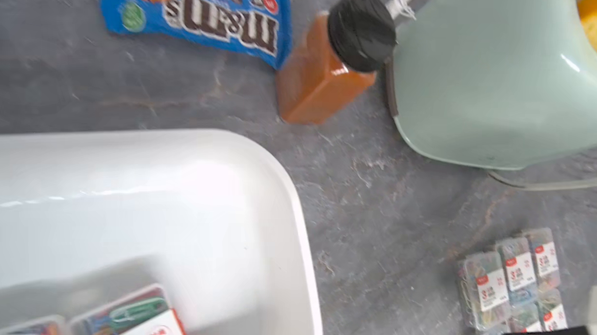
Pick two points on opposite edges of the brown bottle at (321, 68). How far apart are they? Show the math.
Physical size ~ 10.5 cm
Opposite edges: (278, 103), (389, 14)
Size in pixels = sqrt((389 - 278)**2 + (103 - 14)**2) = 142 px
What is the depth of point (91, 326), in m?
0.180
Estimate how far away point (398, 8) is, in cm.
26.8
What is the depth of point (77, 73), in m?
0.210
